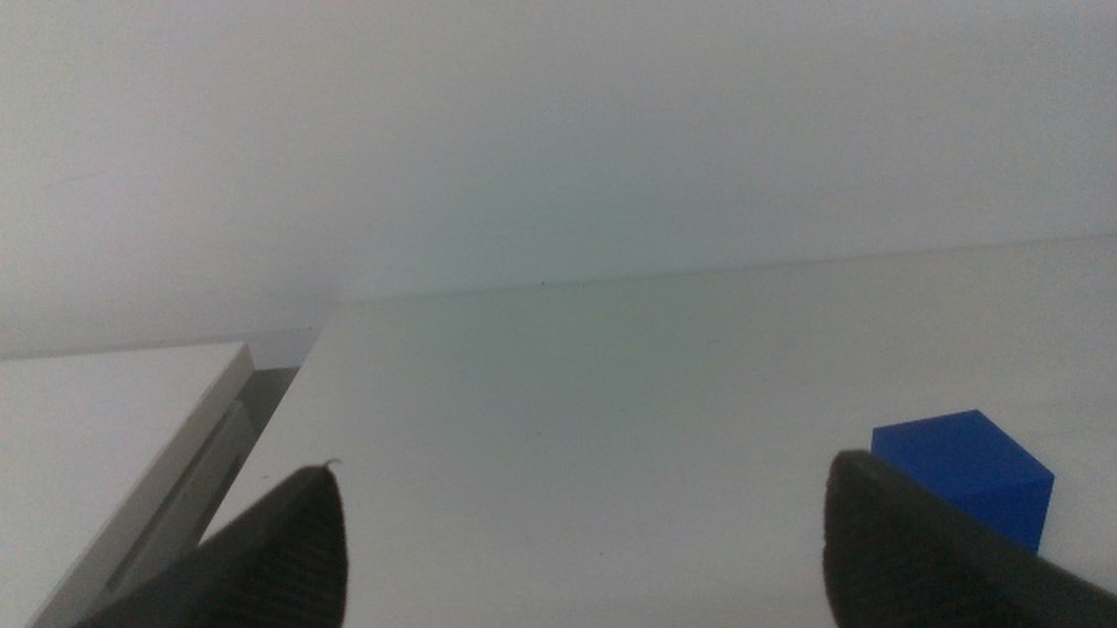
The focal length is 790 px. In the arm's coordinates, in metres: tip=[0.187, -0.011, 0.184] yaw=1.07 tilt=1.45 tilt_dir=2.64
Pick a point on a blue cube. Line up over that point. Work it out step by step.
Blue cube: pixel (952, 450)
Spot straight below the gripper: below the picture
Offset right in the picture ≈ 0.156 m
Offset up in the picture ≈ 0.177 m
Picture right, in the arm's axes = (cos(yaw), sin(yaw)) = (cos(1.07), sin(1.07)) = (0.480, 0.877)
Picture up, in the arm's axes = (-sin(yaw), cos(yaw)) = (-0.877, 0.480)
Move = offset right * picture right + offset up * picture up = 0.156 * (0.480, 0.877) + 0.177 * (-0.877, 0.480) = (-0.080, 0.222) m
New position = tip + move = (0.187, -0.011) + (-0.080, 0.222) = (0.107, 0.211) m
Length of the move = sqrt((-0.080)^2 + 0.222^2) = 0.236 m
Already lined up (within 0.02 m)? 0.236 >= 0.02, so no
